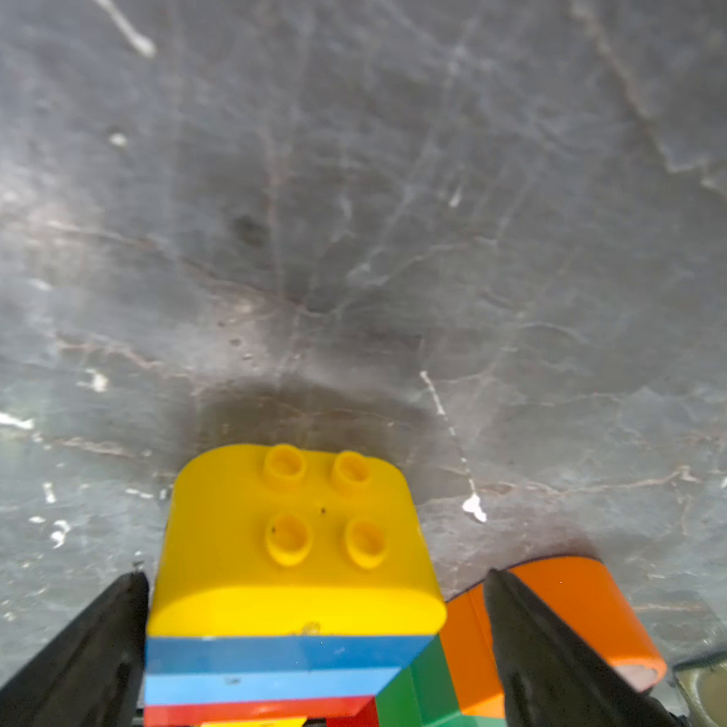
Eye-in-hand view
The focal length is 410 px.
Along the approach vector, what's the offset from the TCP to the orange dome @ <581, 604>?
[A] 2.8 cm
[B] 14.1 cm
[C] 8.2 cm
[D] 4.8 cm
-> A
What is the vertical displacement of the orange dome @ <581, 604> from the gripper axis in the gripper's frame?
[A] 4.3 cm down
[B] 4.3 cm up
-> A
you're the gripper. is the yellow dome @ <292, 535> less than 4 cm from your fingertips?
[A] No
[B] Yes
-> B
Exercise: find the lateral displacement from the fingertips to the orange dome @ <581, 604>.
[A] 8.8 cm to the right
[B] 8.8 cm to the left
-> A
